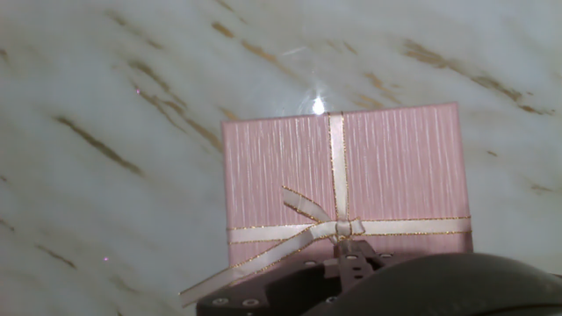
(1) Where in the image do you see a cream ribbon bow, and how far from the camera (in cm)?
Solution: [338, 229], 24.4 cm
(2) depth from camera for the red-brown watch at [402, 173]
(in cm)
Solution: No red-brown watch in view.
(3) distance the spot at pixel [514, 168] and the spot at pixel [78, 39]
(in cm)
Solution: ~37.5 cm.
